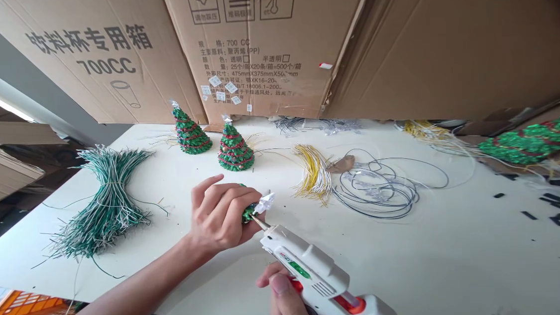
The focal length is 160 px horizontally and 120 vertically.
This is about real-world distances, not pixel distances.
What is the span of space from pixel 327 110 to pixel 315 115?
0.118ft

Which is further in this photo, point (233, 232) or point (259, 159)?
point (259, 159)

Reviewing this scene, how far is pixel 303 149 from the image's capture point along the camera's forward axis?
0.467 metres

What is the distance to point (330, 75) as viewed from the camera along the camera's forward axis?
406 mm

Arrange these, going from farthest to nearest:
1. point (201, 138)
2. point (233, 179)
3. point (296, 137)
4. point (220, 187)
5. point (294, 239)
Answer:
point (296, 137), point (201, 138), point (233, 179), point (220, 187), point (294, 239)

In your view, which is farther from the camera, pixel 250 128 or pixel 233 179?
pixel 250 128

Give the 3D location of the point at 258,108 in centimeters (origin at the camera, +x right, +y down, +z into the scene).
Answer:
(-6.9, -20.2, 48.9)

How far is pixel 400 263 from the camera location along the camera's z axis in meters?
0.283

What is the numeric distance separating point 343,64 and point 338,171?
0.320m

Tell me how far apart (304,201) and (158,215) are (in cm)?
32.6

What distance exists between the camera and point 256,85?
43.2 centimetres

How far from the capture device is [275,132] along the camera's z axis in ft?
1.766

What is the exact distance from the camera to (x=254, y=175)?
397mm

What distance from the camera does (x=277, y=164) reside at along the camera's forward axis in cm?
43.4

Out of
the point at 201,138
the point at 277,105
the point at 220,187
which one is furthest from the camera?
the point at 277,105

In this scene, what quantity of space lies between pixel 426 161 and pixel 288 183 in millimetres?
373

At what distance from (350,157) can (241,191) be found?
14.83 inches

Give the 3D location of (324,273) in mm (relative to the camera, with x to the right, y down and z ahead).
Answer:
(35, 122, 127)

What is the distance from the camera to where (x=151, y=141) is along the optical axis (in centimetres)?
44.0

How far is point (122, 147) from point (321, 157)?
58.6 centimetres

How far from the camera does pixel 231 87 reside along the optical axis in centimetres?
43.6

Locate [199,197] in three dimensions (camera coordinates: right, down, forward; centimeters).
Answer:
(-10.1, 6.7, 17.8)
